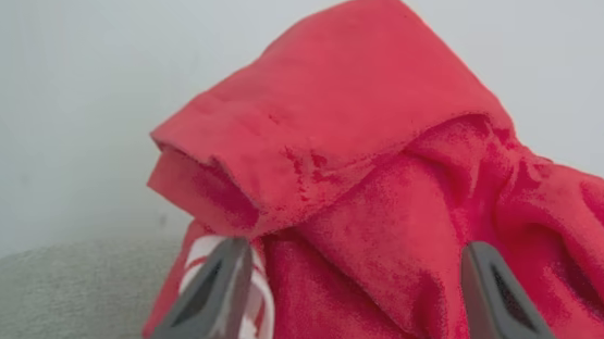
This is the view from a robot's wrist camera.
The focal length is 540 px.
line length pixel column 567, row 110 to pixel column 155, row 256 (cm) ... 36.3
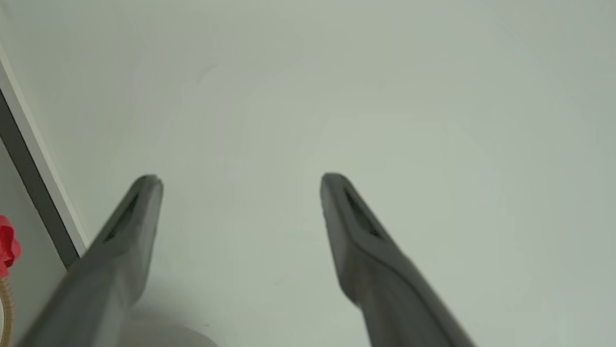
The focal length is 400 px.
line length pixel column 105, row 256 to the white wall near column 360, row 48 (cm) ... 52.2
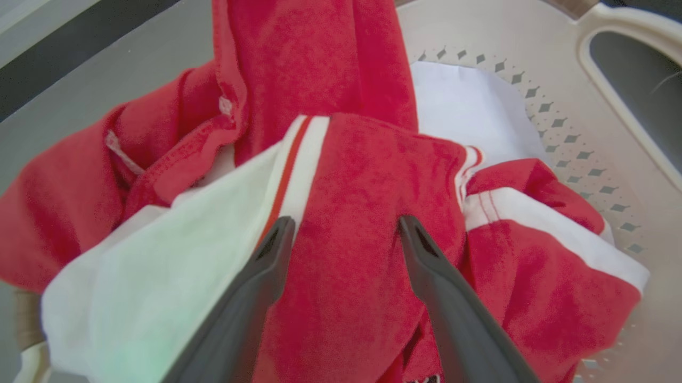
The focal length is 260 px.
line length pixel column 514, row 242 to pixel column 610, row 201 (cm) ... 8.9
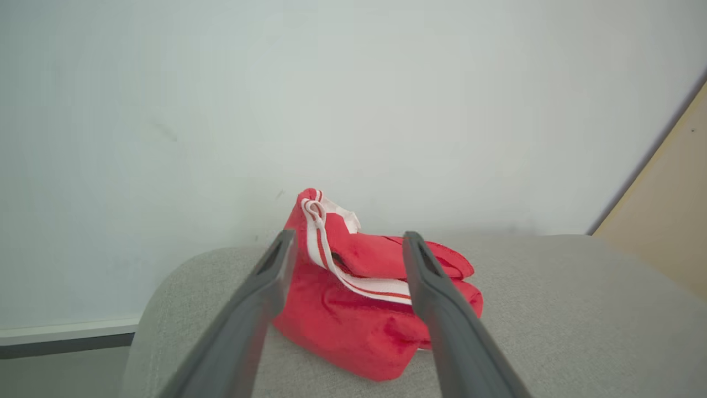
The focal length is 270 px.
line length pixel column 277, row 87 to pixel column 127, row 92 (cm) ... 17.4
